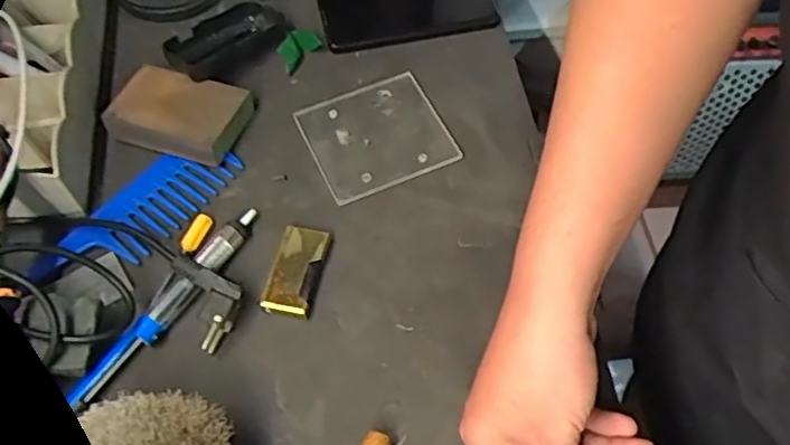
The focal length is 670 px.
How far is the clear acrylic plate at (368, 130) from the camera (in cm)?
56.8
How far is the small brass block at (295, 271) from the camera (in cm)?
49.6
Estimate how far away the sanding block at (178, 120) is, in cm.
56.2
